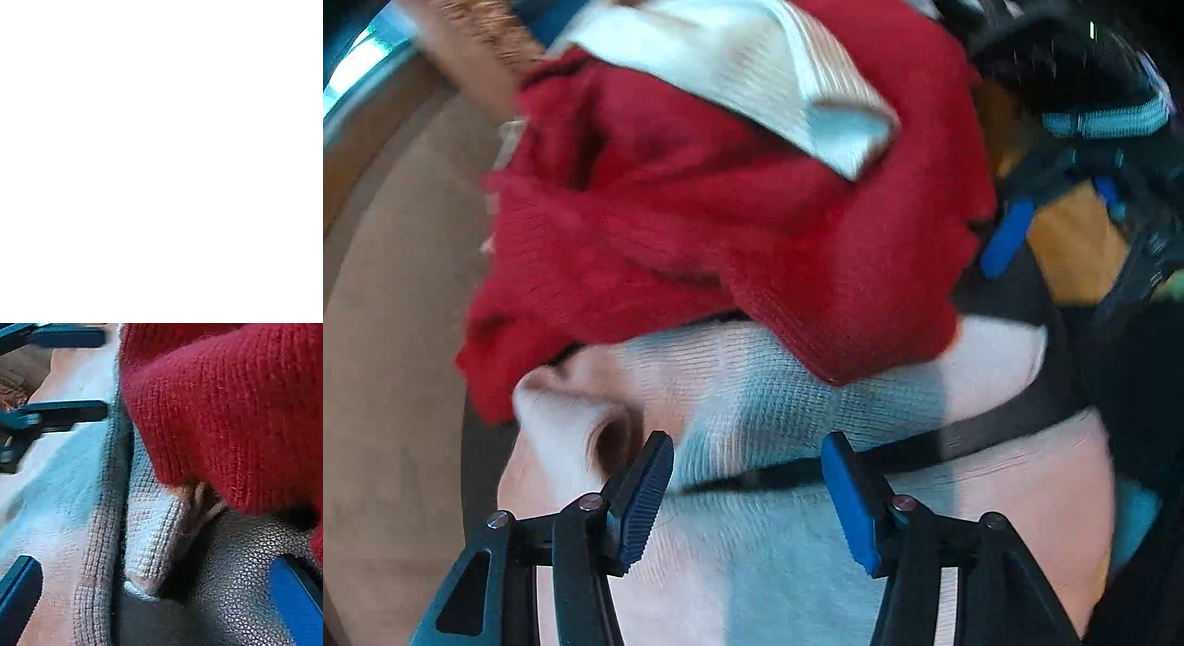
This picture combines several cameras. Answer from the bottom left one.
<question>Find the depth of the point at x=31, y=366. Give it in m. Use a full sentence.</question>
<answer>The camera sees the point at x=31, y=366 at a depth of 0.904m.</answer>
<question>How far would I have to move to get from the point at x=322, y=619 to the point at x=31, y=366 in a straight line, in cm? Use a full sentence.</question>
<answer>From the point at x=322, y=619 to the point at x=31, y=366 it is 103.0cm.</answer>
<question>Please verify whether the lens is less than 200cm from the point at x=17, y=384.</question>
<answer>yep</answer>
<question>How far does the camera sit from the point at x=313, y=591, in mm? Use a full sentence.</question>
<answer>The point at x=313, y=591 is at a depth of 83mm.</answer>
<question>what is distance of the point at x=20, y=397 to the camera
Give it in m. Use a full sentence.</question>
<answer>The depth of the point at x=20, y=397 is 0.890m.</answer>
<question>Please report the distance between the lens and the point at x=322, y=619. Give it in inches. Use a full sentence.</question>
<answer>The point at x=322, y=619 appears at a camera distance of 2.8in.</answer>
